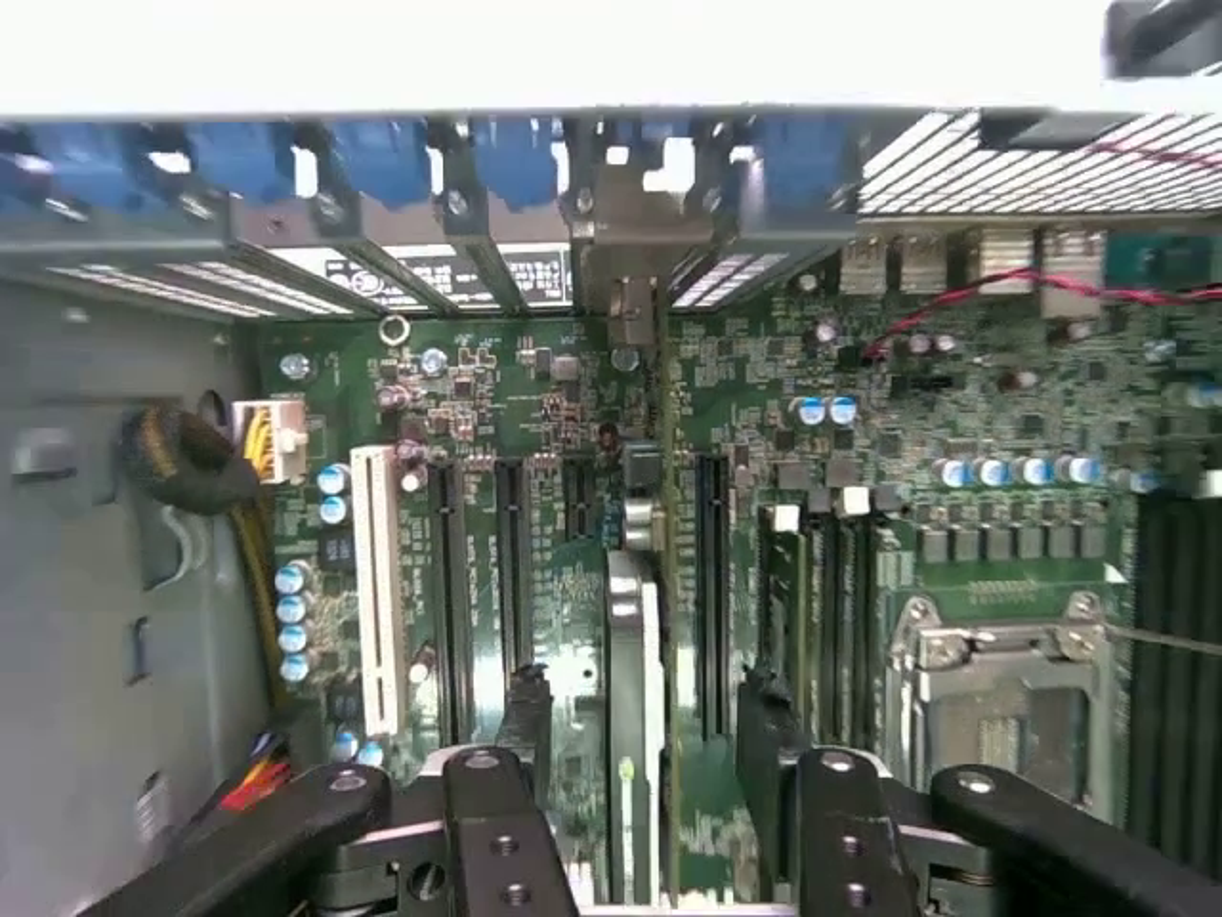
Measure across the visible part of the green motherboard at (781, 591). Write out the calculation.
Actual size ≈ 26.3 cm
Edges: (310, 628), (1130, 565)
Size in the image = √((1130 − 310)² + (628 − 565)²) = 822 px
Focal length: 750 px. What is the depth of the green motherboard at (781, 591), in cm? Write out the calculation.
Depth = focal length × actual size ÷ size in the image = 750 × 26.3 ÷ 822 = 24.0 cm
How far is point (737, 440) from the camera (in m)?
0.234
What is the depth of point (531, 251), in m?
0.135
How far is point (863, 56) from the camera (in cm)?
8.0
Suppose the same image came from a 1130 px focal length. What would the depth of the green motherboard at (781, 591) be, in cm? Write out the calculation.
Depth = focal length × actual size ÷ size in the image = 1130 × 26.3 ÷ 822 = 36.2 cm
